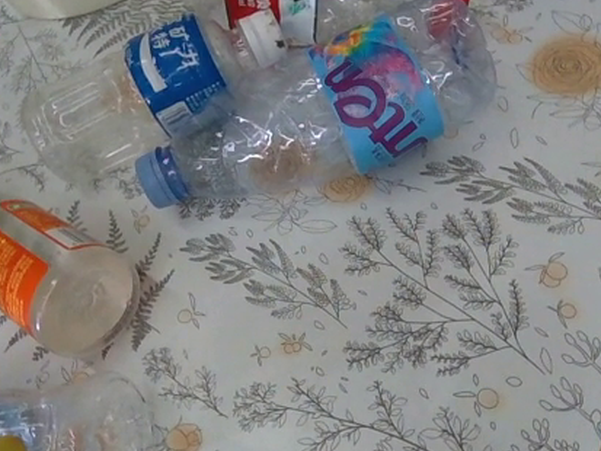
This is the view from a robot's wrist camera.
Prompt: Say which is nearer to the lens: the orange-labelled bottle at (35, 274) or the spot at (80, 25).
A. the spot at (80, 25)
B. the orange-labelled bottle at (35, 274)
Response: B

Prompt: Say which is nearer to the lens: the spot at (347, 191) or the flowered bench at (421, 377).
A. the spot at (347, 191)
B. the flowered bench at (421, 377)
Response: B

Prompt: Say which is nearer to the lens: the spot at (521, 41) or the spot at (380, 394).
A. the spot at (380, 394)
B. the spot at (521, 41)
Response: A

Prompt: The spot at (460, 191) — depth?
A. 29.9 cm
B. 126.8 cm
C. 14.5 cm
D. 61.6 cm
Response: A

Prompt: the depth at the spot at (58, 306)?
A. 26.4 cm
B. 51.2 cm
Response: A

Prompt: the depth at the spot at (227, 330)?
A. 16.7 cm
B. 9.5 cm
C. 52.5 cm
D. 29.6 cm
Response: D

